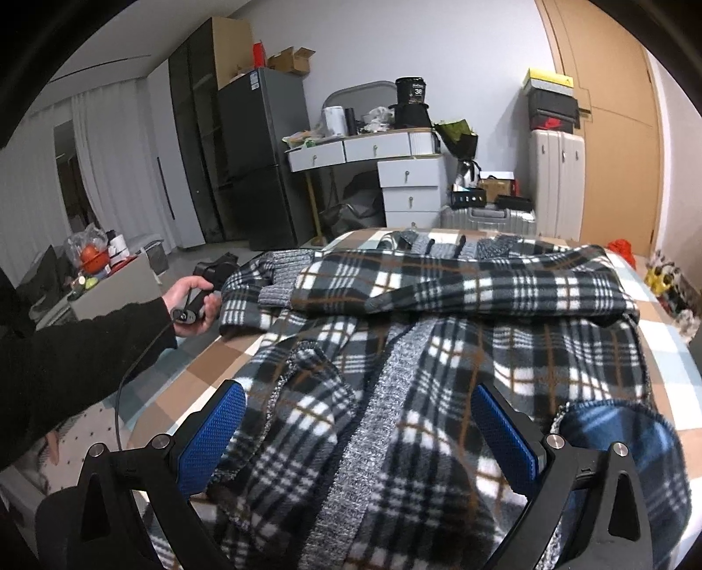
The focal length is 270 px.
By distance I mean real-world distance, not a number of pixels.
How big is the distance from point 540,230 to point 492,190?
333 millimetres

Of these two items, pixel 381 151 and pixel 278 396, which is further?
pixel 381 151

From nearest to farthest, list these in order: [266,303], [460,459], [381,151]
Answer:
1. [460,459]
2. [266,303]
3. [381,151]

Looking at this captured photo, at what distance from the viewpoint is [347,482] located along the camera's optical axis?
0.395 feet

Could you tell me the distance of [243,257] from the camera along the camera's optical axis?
6.183 ft

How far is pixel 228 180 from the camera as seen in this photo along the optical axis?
5.765 ft

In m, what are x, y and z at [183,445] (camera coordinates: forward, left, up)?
(0.060, 0.052, -0.043)

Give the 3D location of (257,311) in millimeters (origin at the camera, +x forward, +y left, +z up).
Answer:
(307, 119, -10)

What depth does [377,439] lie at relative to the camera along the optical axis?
0.477 ft

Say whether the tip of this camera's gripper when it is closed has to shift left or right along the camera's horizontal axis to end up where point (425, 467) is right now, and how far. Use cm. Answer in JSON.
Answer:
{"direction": "right", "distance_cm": 3.6}

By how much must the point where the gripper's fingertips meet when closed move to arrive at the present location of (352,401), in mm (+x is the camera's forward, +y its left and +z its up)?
(51, 4, -32)

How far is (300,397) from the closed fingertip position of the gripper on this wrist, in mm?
63

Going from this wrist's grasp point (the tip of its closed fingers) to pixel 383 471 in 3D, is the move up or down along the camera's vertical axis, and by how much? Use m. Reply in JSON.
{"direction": "down", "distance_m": 0.058}

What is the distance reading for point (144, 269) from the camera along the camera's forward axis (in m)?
0.808

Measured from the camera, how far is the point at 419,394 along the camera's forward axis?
0.175m

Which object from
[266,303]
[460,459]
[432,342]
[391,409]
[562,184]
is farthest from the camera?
[562,184]

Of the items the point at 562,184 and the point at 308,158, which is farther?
the point at 308,158

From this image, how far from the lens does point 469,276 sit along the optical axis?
0.236 m

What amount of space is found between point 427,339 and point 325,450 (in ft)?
0.436

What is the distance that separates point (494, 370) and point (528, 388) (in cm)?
3.4

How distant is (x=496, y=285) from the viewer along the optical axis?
22.4cm

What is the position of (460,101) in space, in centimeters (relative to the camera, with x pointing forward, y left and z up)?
(122.1, -63.0, 122.6)

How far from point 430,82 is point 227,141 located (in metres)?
1.418

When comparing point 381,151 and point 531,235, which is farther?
point 381,151

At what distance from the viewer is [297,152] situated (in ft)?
4.532

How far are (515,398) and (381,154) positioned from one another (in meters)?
1.358

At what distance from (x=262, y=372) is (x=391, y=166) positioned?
4.361 ft
